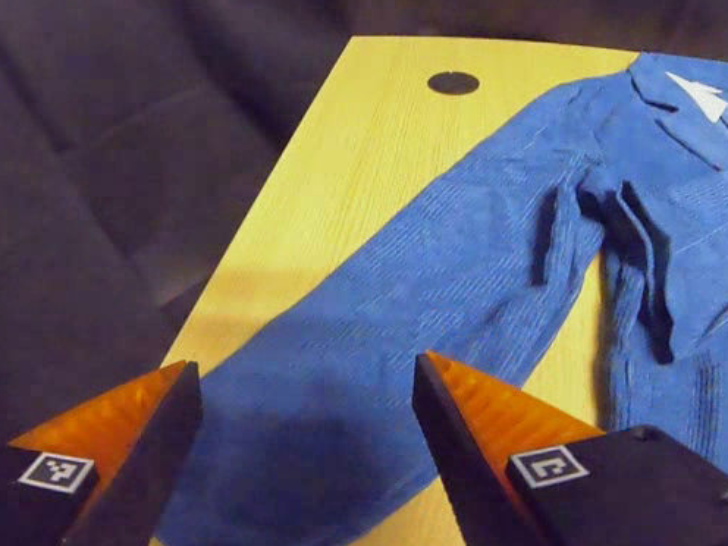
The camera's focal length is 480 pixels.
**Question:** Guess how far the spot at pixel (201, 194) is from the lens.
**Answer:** 0.762 meters.

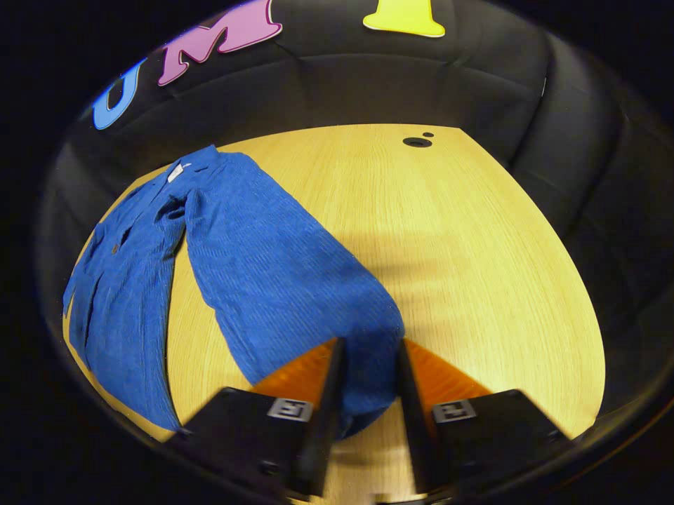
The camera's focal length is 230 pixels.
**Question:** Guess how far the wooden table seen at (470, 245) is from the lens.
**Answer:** 0.183 meters.

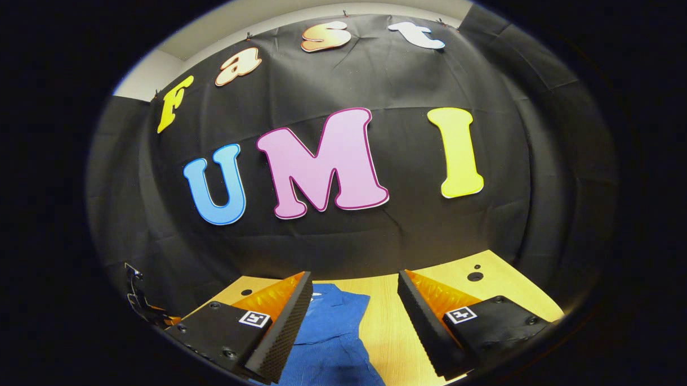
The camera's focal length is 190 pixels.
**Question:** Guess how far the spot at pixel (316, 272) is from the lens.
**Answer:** 0.622 meters.

